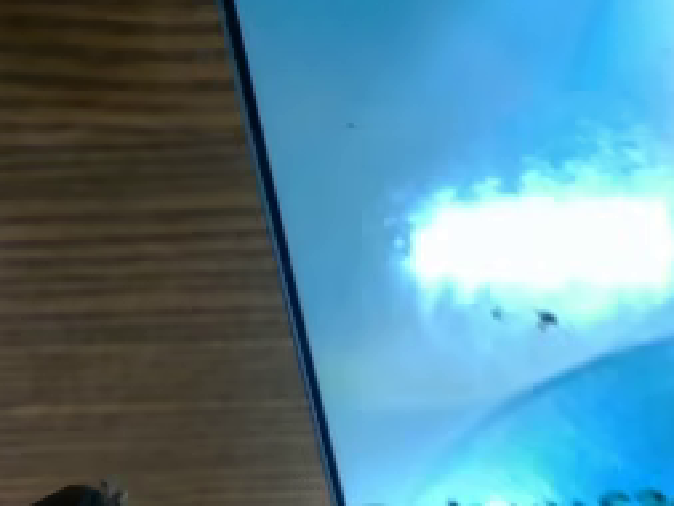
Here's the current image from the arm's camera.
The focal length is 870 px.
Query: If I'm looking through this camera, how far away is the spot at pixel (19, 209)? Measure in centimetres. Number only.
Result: 14.6
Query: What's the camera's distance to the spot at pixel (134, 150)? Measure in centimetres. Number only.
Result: 13.6
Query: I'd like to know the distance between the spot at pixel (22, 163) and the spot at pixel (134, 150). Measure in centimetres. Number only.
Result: 1.7
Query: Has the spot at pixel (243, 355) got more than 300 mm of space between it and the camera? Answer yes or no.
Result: No.
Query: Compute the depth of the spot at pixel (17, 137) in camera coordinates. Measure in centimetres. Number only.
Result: 13.8
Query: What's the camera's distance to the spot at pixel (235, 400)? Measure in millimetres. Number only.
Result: 165
